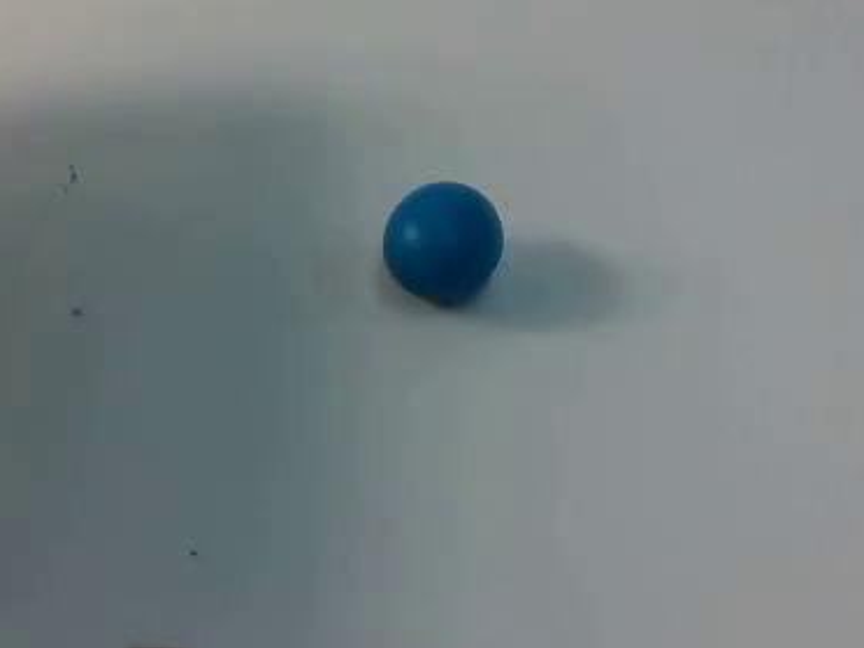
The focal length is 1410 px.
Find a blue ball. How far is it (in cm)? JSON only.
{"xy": [444, 240], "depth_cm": 48.7}
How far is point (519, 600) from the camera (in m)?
0.43
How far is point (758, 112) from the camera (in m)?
0.56
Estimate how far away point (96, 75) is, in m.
0.61
